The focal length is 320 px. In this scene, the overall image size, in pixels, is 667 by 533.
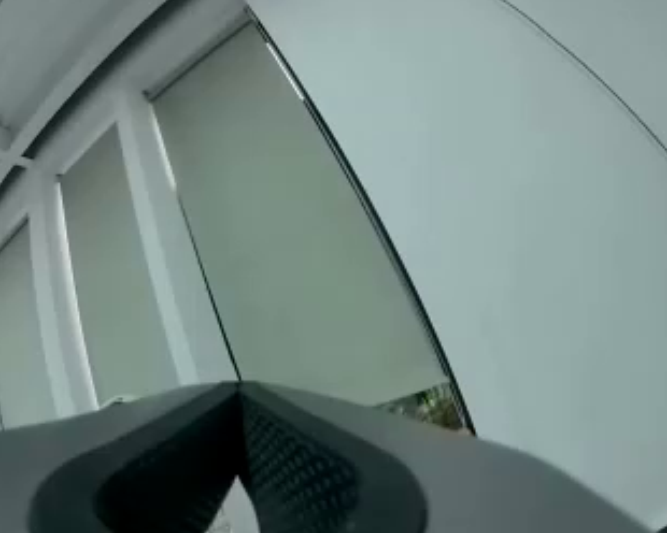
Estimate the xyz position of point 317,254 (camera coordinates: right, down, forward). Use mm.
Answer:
(-54, -40, 1124)

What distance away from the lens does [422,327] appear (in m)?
1.031

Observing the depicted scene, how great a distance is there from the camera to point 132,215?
50.15 inches

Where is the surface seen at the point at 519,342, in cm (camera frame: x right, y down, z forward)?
(45.0, 18.5, 77.3)

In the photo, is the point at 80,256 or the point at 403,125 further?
the point at 80,256

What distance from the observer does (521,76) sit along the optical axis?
2.578 feet

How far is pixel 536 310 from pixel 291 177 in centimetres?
86.7

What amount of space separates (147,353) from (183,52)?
1.443 meters

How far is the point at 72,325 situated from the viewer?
4.244 ft

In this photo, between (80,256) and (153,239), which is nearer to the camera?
(153,239)

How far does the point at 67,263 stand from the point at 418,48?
1894 millimetres

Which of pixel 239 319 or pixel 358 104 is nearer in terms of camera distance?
pixel 358 104

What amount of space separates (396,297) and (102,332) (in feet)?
4.346

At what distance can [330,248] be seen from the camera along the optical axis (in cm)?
111.5

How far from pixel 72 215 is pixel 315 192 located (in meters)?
1.410

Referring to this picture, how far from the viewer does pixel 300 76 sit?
96.1cm

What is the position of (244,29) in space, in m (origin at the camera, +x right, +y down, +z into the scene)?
(-0.364, -1.117, 1.248)

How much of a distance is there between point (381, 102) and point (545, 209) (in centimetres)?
51.7

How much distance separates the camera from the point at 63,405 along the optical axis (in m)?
1.167

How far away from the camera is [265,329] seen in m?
1.149

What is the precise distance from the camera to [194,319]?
107.9 cm
